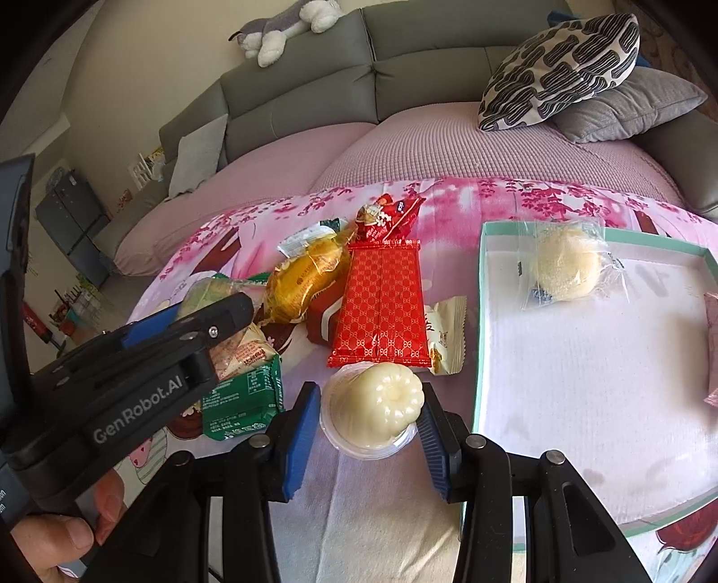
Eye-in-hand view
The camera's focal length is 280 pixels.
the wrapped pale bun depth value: 146 mm
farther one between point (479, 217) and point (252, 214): point (252, 214)
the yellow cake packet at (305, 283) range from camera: 218 mm
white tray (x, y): (584, 381)
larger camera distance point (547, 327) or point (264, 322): point (264, 322)
